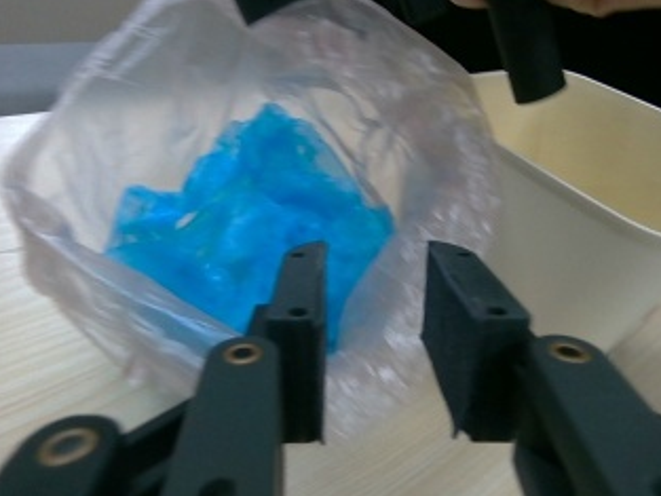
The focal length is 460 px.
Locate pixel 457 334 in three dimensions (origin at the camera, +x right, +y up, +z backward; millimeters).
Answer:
(23, -16, -84)

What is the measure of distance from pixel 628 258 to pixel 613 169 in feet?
0.53

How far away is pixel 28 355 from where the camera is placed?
0.25m

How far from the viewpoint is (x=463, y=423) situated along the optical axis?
3.20 inches

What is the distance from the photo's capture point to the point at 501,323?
73mm

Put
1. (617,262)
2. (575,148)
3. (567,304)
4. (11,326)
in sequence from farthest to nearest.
1. (575,148)
2. (11,326)
3. (567,304)
4. (617,262)

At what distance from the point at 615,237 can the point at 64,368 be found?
275mm

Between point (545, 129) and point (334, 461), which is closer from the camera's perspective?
point (334, 461)

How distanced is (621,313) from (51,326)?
11.89 inches

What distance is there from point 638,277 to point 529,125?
178 mm

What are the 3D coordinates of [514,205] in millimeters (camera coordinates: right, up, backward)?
(85, 20, -210)

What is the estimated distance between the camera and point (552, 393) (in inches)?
2.39

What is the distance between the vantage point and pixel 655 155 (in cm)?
28.6

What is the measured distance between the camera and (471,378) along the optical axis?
0.254 ft

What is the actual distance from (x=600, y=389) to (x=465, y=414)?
0.084ft

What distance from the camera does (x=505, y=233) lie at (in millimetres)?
220

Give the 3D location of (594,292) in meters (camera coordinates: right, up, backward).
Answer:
(0.115, -0.019, -0.197)

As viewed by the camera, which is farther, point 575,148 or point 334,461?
point 575,148

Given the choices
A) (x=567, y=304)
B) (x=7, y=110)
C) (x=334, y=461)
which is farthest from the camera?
(x=7, y=110)

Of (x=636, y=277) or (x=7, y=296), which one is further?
(x=7, y=296)

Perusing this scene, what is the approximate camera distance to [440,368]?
0.306ft

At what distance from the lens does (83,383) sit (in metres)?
0.25

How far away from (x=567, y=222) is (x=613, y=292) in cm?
3.8
